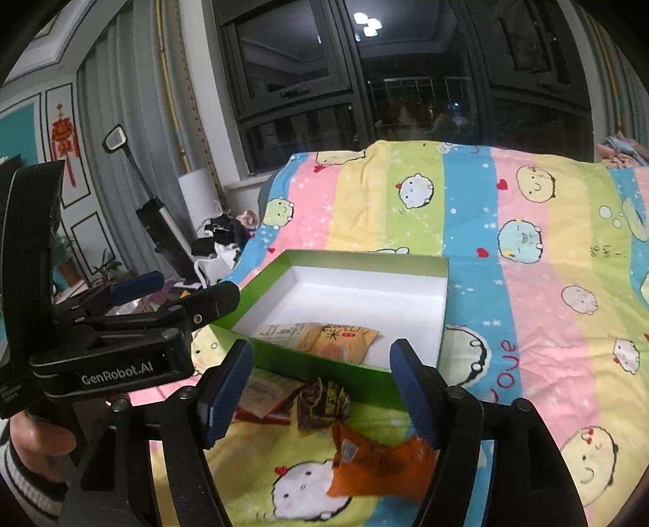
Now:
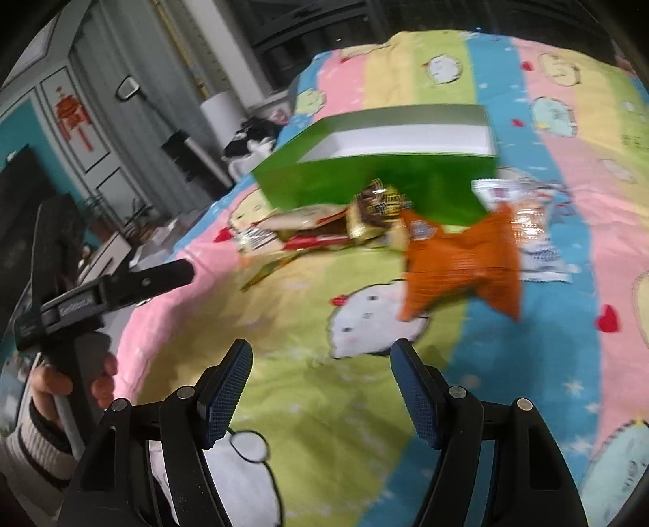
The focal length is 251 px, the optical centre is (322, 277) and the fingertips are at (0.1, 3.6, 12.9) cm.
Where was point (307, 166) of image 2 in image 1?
[257, 341]
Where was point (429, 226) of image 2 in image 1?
[355, 446]
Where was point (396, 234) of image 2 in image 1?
[330, 434]
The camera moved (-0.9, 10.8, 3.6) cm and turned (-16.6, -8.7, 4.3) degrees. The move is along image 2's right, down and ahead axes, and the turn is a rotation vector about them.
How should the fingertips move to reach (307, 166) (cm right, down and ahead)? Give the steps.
In image 1: (257, 341)
Lens distortion: too large to triangulate
Depth ≈ 23.2 cm
Right of the camera ≈ -1.4 cm
Down from the camera ≈ -11.1 cm
From the fingertips = (right, down, depth) - fingertips = (-1.4, -11.1, 23.2) - (0.1, 3.6, 12.9) = (-1.5, -14.7, 10.3) cm
If I closed now, would that point be between the fingertips? no
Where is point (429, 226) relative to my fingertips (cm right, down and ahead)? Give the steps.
In image 1: (355, 446)
Lens distortion: too large to triangulate
Depth ≈ 14.7 cm
Right of the camera ≈ 6.8 cm
Down from the camera ≈ -3.2 cm
From the fingertips = (right, down, depth) - fingertips = (6.8, -3.2, 14.7) - (0.1, 3.6, 12.9) = (6.7, -6.8, 1.8) cm
If I closed now, would that point be between the fingertips? no
